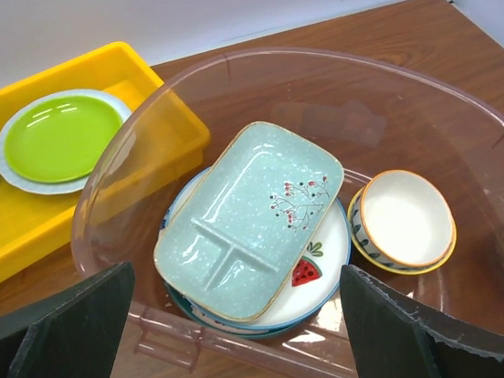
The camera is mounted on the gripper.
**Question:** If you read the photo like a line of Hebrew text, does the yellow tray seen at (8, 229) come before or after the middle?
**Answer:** after

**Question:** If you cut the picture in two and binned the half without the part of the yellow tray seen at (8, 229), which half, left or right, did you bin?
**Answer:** right

